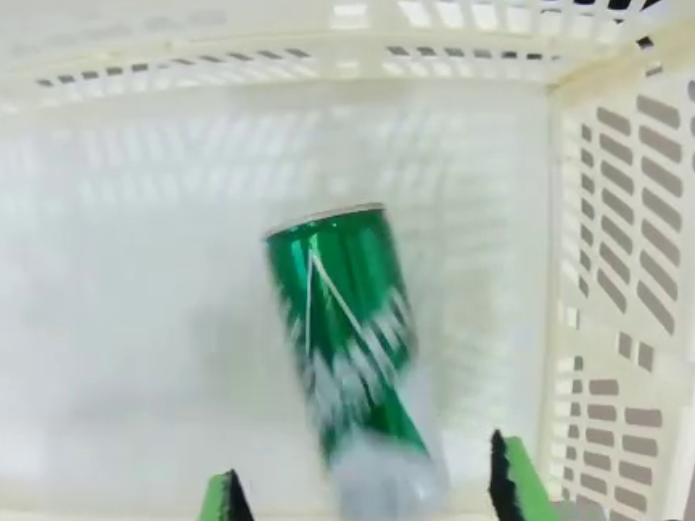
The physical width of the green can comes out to 5 centimeters.
